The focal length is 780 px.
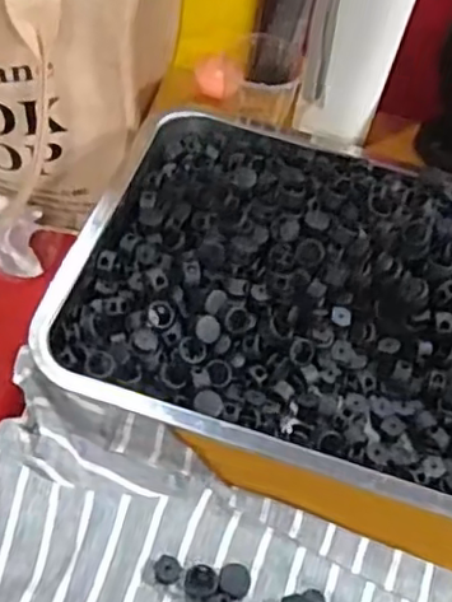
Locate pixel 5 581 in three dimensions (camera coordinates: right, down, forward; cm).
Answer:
(-11.2, 14.3, 38.3)

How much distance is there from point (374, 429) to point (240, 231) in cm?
14.5

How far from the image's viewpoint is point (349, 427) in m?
0.45

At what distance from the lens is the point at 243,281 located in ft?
1.57

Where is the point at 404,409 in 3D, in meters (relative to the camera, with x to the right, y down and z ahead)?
(0.107, 0.065, 0.470)

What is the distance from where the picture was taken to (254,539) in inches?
16.47

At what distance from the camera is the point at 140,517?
0.42m

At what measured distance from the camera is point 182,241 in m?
0.50

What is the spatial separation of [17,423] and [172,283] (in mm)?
124

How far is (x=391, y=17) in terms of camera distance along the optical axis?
53.6cm

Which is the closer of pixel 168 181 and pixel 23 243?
pixel 168 181

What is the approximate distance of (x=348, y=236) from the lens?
0.49m

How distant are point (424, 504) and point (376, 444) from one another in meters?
0.06

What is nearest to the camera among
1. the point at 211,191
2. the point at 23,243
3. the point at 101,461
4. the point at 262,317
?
the point at 101,461

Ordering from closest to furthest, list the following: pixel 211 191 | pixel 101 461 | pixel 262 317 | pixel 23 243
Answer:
pixel 101 461, pixel 262 317, pixel 211 191, pixel 23 243

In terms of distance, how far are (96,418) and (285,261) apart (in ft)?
0.49

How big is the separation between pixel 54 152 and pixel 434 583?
389 mm

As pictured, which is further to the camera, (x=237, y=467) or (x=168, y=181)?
(x=168, y=181)

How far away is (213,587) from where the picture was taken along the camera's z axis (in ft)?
1.30

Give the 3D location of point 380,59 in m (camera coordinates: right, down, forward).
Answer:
(0.107, -0.167, 0.559)

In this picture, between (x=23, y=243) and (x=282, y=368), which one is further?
(x=23, y=243)

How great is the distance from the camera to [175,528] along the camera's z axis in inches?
16.39

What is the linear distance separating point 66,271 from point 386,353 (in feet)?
0.66
